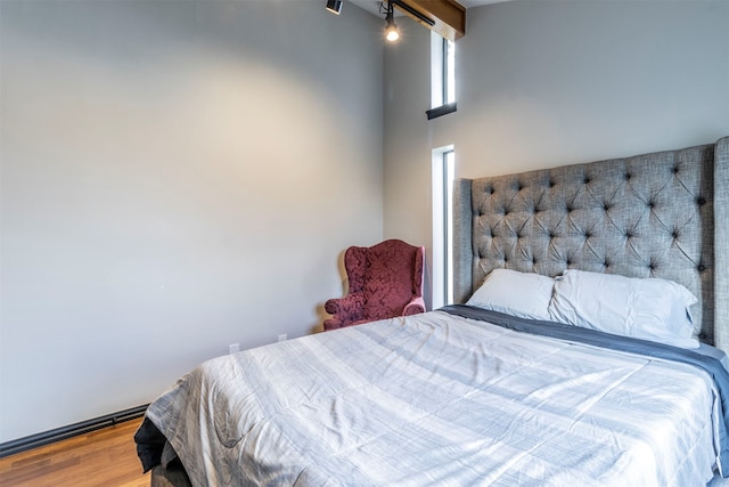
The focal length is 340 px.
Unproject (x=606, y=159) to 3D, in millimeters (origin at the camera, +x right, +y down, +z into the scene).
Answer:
(1307, -455, 1826)

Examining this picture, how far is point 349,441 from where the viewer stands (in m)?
0.77

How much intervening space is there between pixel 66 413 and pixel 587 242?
303 cm

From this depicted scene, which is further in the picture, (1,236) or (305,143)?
(305,143)

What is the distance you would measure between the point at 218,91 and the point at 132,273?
132cm

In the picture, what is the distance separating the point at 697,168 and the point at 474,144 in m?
1.22

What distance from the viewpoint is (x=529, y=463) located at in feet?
2.23

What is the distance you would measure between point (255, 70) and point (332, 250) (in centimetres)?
151

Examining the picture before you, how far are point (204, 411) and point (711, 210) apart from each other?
2143 millimetres

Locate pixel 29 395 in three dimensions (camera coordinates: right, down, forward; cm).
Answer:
(-178, 80, 179)

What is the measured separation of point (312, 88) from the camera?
2.80 meters

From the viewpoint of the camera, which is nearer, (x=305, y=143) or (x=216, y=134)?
(x=216, y=134)

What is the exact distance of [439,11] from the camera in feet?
7.37

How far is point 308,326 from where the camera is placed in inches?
112

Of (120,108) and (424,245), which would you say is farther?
(424,245)

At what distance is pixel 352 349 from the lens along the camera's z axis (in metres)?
1.38

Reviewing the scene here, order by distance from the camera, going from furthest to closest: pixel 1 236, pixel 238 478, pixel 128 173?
pixel 128 173 → pixel 1 236 → pixel 238 478

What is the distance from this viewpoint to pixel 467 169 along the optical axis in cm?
247

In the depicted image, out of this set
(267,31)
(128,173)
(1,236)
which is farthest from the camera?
(267,31)

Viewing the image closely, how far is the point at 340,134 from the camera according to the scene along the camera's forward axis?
298 centimetres

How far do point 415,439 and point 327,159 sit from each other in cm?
247

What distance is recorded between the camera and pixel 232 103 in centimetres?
240

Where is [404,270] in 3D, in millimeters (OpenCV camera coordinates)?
(329, 223, 2754)
